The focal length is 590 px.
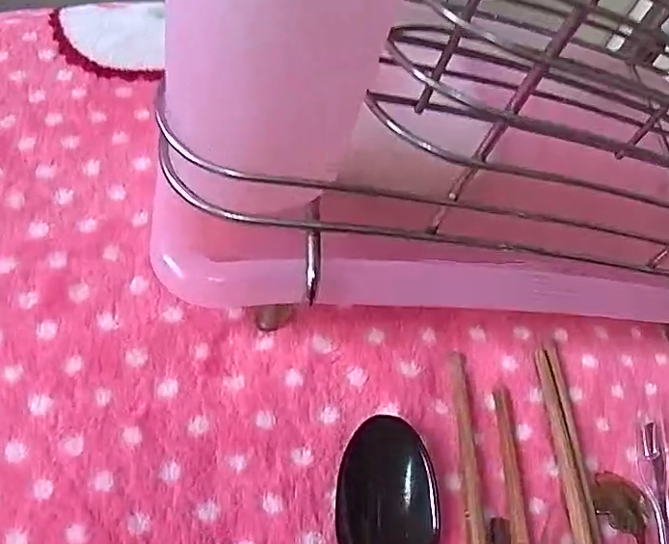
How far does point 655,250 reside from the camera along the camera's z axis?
224 mm

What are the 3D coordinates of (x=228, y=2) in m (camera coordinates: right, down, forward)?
(-0.024, -0.060, 0.120)

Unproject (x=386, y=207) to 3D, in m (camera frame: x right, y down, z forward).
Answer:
(0.017, -0.022, 0.200)

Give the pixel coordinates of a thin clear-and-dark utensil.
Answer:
(662, 497)

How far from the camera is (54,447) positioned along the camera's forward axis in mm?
171

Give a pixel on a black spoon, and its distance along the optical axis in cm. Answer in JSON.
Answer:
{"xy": [388, 497], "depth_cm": 17.5}

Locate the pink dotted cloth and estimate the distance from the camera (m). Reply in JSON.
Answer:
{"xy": [86, 440], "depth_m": 0.175}

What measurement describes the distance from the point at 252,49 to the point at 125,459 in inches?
4.99

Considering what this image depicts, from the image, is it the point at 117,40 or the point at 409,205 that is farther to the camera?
the point at 117,40

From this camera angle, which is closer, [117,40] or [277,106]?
[277,106]

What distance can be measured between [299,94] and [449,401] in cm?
12.5

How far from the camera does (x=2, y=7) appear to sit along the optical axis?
2.669 ft

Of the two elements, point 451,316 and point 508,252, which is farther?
point 451,316

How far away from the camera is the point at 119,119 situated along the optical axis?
0.801 ft

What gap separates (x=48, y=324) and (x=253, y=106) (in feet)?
0.35

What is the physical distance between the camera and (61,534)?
0.16m

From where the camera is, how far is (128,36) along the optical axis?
0.881 ft

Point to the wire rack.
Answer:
(636, 35)

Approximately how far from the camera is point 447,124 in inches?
9.05

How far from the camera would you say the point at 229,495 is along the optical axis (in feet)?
0.58

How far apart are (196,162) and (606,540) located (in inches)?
7.66
